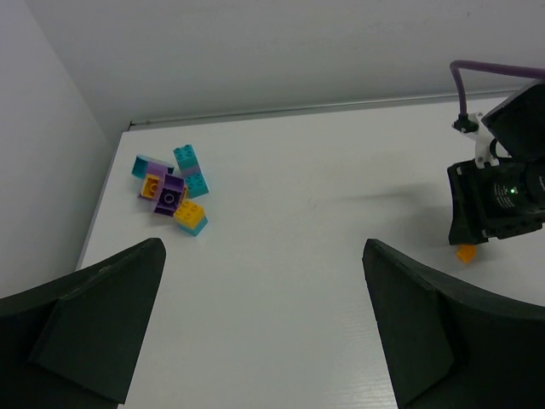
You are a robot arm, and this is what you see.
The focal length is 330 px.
[request] If I flick the yellow lego seen at (190,213) sideways toward whichever left-or-right border of the image is closest, does it go right or left?
[reply] left
[request] Judging by the camera image, is 'the gripper is not to the left of the purple lego seen at (169,192)' true or false?
[reply] true
